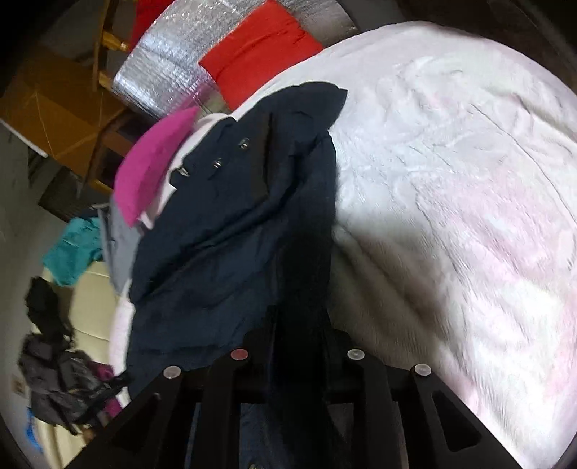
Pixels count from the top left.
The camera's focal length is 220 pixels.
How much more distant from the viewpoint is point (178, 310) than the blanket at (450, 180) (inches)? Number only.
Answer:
4.4
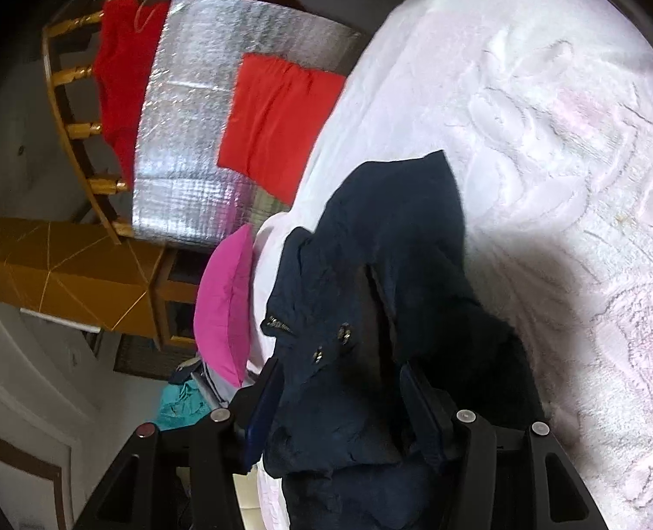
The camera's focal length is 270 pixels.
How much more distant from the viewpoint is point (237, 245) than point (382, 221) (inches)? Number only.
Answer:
16.0
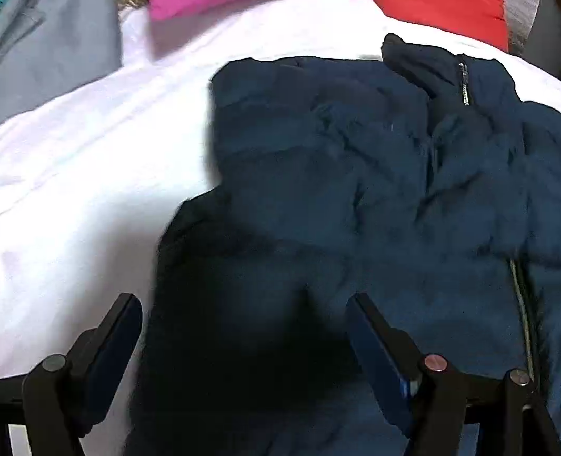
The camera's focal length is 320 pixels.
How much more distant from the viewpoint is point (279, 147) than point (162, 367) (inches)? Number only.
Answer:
2.3
